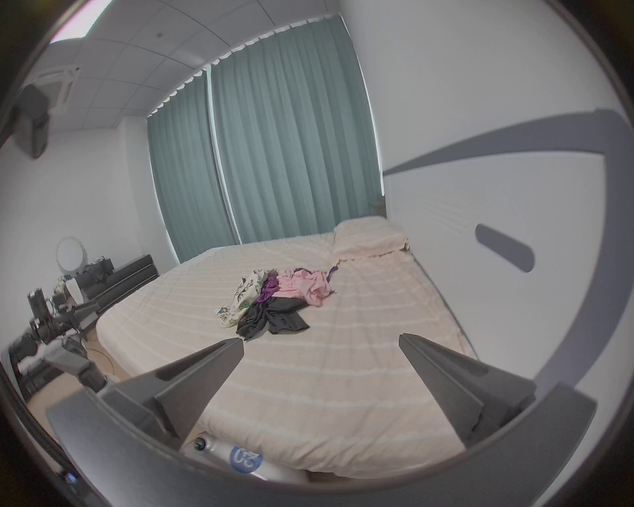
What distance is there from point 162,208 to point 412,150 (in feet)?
11.326

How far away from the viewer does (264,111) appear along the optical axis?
1471 millimetres

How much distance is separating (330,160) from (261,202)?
2.972ft

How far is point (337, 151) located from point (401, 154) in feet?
3.242

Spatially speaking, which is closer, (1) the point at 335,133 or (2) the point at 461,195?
(2) the point at 461,195

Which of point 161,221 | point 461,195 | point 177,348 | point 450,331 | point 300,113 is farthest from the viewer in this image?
point 161,221

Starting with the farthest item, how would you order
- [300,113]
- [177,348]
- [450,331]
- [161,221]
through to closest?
[161,221]
[300,113]
[177,348]
[450,331]

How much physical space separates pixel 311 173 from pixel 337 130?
0.509 metres

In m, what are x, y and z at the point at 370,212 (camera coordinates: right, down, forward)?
(0.567, -0.442, 1.724)

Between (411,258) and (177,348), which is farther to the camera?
(411,258)

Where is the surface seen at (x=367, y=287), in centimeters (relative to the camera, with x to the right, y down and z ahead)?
(19.7, 12.9, 64.3)

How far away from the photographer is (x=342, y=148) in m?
1.514

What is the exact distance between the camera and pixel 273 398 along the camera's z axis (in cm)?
30.1

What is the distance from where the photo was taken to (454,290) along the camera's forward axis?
37.8 centimetres

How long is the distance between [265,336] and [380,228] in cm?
84.1

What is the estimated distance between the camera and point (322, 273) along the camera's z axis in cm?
77.1

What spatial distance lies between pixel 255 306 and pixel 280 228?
1.494 metres

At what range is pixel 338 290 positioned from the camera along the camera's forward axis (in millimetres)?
658

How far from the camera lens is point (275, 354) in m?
0.422

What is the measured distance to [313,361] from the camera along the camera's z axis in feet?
1.262

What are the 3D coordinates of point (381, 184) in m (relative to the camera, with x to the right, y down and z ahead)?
(0.644, -0.686, 1.557)

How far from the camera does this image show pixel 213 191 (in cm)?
195.4
